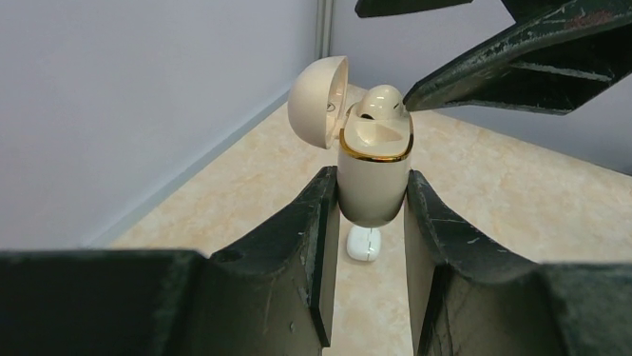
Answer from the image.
- width of the lid at pixel (316,98): 1.7 cm
- est. length of the lid at pixel (316,98): 2.6 cm
- the cream case at pixel (375,132) distance from viewpoint: 12.3 cm
- depth reading for the lid at pixel (316,98): 11.6 cm
